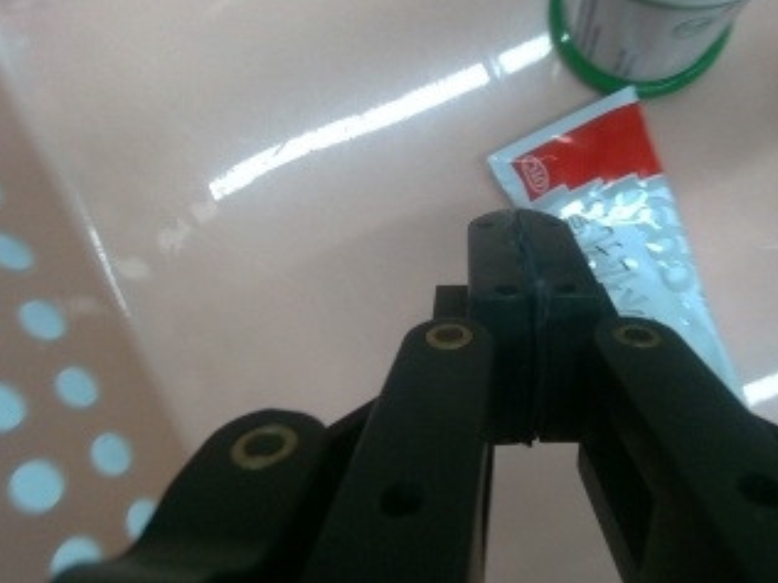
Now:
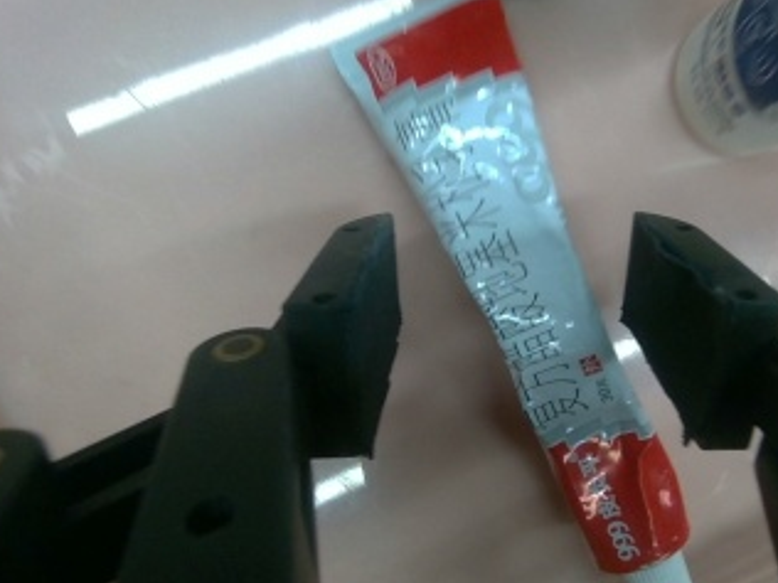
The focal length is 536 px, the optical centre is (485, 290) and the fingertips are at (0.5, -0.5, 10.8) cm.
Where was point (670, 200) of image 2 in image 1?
out of view
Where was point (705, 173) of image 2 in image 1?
out of view
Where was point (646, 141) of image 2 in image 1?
[777, 223]
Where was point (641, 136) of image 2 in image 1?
[774, 221]
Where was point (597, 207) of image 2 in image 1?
[730, 286]
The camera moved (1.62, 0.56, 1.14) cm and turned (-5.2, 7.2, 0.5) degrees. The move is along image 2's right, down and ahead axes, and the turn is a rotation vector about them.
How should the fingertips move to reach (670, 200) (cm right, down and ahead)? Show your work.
Same point in image 1: out of view, so can't triangulate
Estimated depth ≈ 11.6 cm
Right of the camera = (x − centre x) × depth / focal length = (670 − 485) × 11.6 / 536 = 4.0 cm
Down from the camera = (y − centre y) × depth / focal length = (200 − 290) × 11.6 / 536 = -1.9 cm
Offset = (right, down, depth) − fingertips = (4.0, -1.9, 11.6) − (0.5, -0.5, 10.8) = (3.5, -1.4, 0.8) cm
Between the fingers? maybe
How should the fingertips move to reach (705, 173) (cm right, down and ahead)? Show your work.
Same point in image 1: out of view, so can't triangulate
Estimated depth ≈ 11.5 cm
Right of the camera = (x − centre x) × depth / focal length = (705 − 485) × 11.5 / 536 = 4.7 cm
Down from the camera = (y − centre y) × depth / focal length = (173 − 290) × 11.5 / 536 = -2.5 cm
Offset = (right, down, depth) − fingertips = (4.7, -2.5, 11.5) − (0.5, -0.5, 10.8) = (4.2, -2.0, 0.7) cm
Between the fingers? maybe
